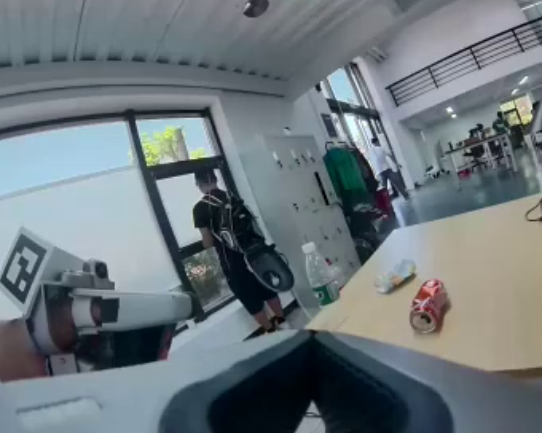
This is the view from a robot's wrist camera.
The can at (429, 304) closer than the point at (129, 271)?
Yes.
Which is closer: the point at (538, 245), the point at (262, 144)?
The point at (538, 245).
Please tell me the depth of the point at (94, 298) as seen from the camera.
0.17 m.
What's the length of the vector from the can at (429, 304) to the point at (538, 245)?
0.40 m.
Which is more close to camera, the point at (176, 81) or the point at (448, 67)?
The point at (176, 81).
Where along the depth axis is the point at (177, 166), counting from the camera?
2.38 m.
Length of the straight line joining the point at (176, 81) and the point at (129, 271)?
1.79 m.
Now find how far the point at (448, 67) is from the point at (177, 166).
5.29 m.
